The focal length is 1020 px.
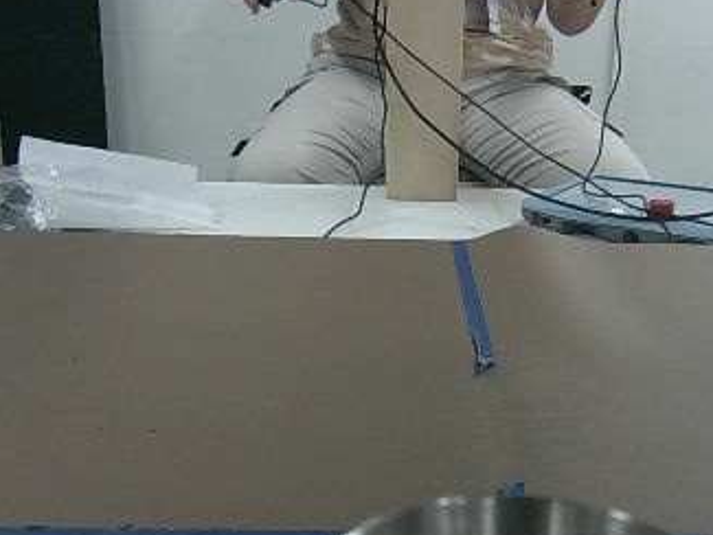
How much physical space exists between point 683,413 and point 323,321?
0.659 ft

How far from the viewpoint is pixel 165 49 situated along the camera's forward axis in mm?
2571

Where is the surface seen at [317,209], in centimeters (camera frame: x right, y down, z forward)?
(-4.8, -7.2, 128.1)

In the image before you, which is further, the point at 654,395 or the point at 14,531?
the point at 654,395

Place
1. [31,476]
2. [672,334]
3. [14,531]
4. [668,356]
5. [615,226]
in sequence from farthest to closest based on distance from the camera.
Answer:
[615,226]
[672,334]
[668,356]
[31,476]
[14,531]

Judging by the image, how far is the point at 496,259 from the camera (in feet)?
2.21

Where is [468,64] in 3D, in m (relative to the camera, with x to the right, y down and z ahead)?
(0.185, -0.333, 1.694)

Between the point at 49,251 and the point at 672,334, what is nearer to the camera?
the point at 672,334

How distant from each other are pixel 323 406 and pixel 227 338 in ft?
0.33

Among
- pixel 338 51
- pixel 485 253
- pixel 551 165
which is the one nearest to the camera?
pixel 485 253

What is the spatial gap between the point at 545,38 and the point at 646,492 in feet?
4.92

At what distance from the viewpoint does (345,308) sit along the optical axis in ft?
1.90

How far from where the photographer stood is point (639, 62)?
2.59 meters

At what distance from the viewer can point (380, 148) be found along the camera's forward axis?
1550 mm

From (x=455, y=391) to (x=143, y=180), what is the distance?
31.34 inches

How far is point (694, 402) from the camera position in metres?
0.45

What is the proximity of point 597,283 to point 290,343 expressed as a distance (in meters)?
0.21

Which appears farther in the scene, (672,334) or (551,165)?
(551,165)

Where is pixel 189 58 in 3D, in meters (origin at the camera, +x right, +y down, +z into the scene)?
(-0.407, -0.513, 2.577)

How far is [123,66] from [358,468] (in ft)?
7.65

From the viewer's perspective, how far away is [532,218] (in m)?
1.20

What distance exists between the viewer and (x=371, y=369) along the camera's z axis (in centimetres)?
48.7

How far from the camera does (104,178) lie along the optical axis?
1154 mm
